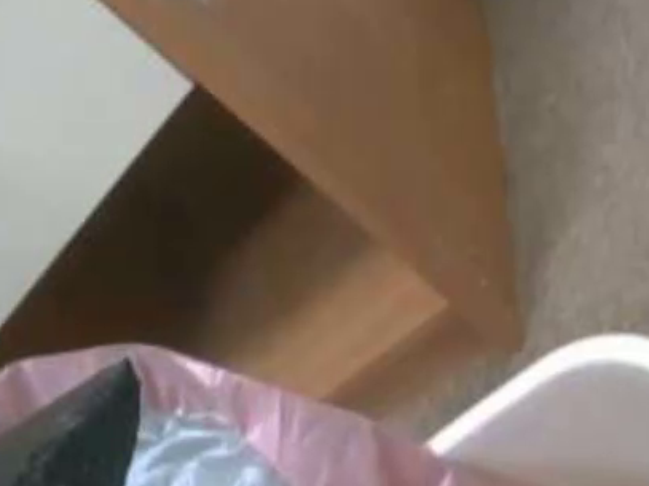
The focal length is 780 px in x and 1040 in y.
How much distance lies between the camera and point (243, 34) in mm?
454

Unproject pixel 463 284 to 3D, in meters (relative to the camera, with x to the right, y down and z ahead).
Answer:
(0.099, 0.023, 0.544)

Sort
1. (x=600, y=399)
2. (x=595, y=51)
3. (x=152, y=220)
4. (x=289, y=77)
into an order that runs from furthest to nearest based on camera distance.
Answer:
1. (x=152, y=220)
2. (x=595, y=51)
3. (x=289, y=77)
4. (x=600, y=399)

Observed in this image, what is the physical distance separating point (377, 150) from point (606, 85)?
0.211 meters

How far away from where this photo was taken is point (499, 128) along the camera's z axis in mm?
675

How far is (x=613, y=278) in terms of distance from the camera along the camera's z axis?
1.765ft

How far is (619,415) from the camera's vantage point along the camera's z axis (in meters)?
0.189

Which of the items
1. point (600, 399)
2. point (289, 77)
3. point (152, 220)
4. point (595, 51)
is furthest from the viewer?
point (152, 220)

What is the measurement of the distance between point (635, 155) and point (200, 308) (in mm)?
438

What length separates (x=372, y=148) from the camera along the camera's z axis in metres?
0.517

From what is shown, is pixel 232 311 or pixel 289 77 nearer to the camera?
pixel 289 77

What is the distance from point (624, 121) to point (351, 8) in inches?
8.48

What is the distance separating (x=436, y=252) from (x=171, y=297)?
16.02 inches

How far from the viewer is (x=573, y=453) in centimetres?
20.5

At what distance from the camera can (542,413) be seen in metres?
0.194

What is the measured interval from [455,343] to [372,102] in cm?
15.2

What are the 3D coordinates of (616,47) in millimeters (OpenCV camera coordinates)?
(233, -117, 615)

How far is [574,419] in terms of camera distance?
19.5cm

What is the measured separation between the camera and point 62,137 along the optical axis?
449mm

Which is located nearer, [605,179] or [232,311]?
[605,179]

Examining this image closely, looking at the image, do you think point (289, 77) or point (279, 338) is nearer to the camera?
point (289, 77)

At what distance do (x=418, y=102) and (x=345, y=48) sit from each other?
7.9 cm

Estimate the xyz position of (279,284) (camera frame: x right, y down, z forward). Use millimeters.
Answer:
(-40, 30, 714)
